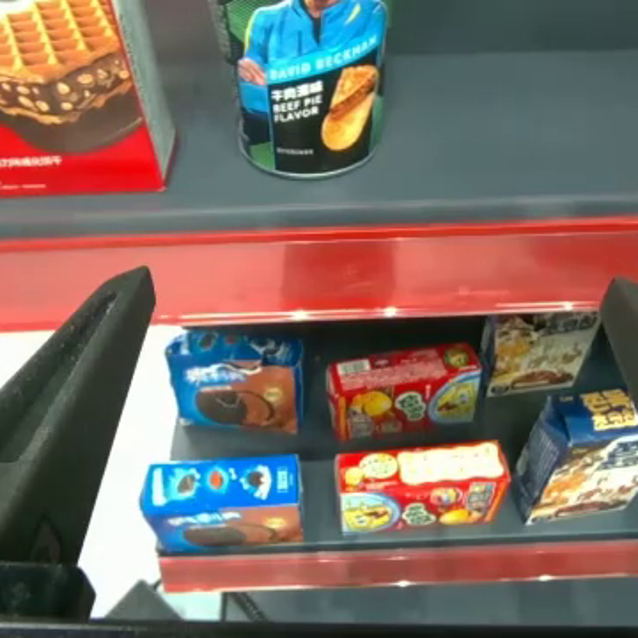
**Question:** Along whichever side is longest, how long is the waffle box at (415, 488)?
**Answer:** I make the waffle box at (415, 488) about 5.6 inches.

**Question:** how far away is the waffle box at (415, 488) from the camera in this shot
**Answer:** Roughly 19.0 inches from the viewpoint.

